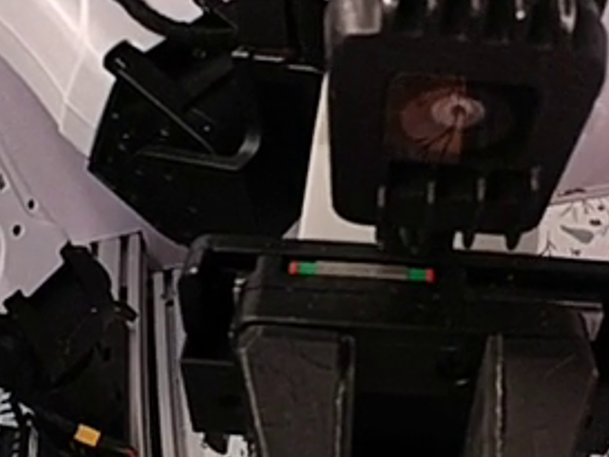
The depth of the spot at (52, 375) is 0.437 m.
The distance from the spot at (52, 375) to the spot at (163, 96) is 0.254 m.
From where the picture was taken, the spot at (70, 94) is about 0.262 m away.
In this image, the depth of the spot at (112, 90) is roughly 0.251 m.
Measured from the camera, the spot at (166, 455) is 0.507 m away.
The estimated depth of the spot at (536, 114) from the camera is 0.096 m.
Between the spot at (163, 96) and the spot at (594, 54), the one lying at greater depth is the spot at (163, 96).
